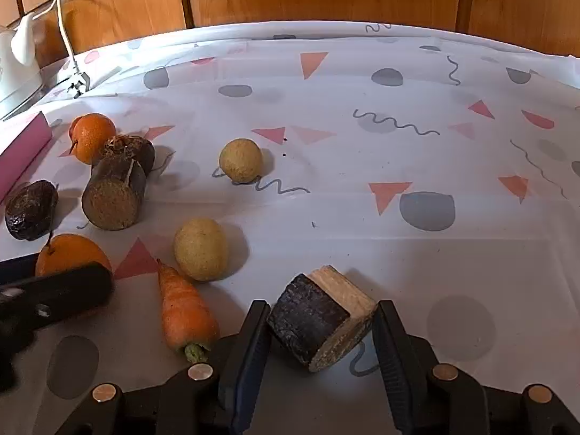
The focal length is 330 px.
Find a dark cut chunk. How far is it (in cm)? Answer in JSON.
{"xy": [320, 319], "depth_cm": 10.0}
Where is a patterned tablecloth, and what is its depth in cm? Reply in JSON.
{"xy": [436, 126], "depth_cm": 23.6}
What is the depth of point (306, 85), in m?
0.282
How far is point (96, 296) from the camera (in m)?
0.107
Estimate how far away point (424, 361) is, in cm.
8.3
